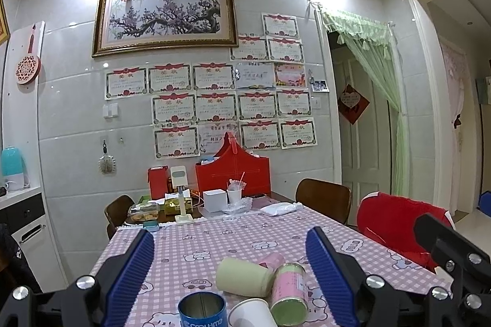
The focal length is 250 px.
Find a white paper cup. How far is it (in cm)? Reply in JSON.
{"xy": [257, 326], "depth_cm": 31.2}
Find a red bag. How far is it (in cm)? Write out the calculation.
Pixel: (233, 172)
Edges: (195, 165), (269, 163)
Size in the image = √((269 - 195)² + (165 - 163)²) = 74 px
Physical size ≈ 42.5 cm
Distance = focal length × physical size / size in the image = 250 × 42.5 / 74 = 143.6 cm
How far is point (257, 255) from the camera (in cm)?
67.0
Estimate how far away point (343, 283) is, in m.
0.078
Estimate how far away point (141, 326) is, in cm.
38.1
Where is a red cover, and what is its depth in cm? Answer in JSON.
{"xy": [399, 228], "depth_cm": 71.3}
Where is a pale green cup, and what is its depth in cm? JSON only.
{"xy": [245, 277], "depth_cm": 46.1}
